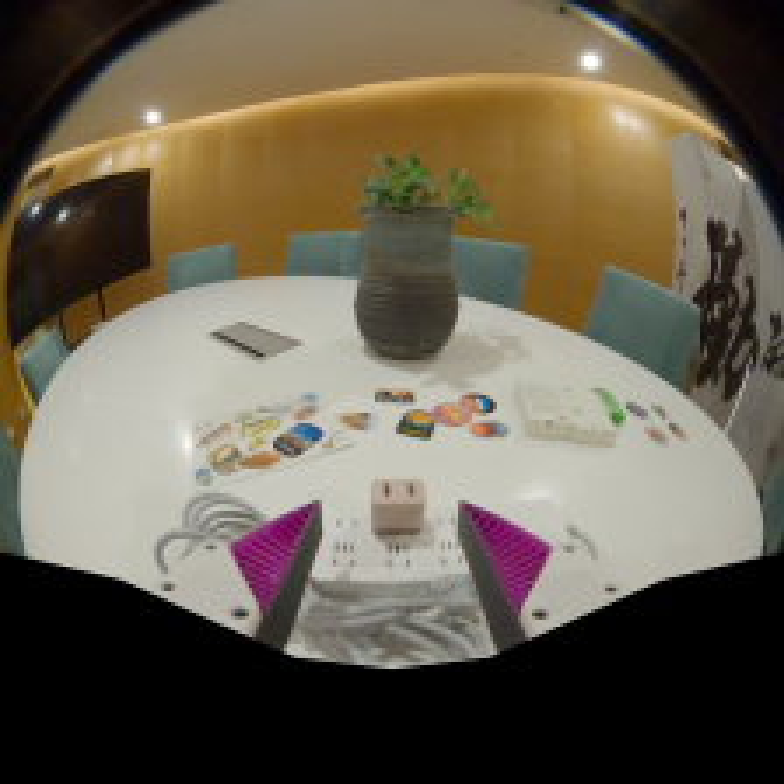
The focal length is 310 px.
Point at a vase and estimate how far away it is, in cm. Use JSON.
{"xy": [407, 302], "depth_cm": 49.1}
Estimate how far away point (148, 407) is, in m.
0.418
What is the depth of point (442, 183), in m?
2.208
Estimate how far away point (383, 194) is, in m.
0.404
